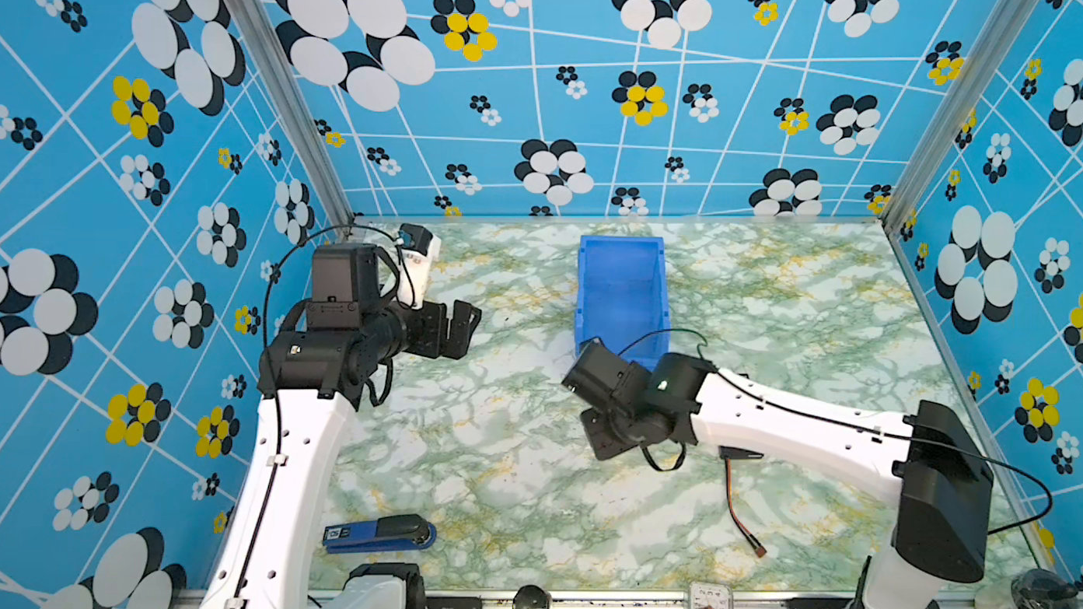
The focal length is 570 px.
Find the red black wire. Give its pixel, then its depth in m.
(753, 543), 0.816 m
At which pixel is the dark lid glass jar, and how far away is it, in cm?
(531, 606), 68.3 cm
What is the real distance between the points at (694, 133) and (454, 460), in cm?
72.9
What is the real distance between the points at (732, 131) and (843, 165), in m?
0.251
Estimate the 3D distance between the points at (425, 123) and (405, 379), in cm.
47.5
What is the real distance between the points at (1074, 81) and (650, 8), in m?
0.615
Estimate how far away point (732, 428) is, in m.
0.532
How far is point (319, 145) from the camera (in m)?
1.110
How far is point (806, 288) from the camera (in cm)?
110.8
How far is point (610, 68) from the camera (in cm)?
101.0
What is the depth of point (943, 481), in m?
0.431
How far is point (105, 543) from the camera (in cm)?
66.2
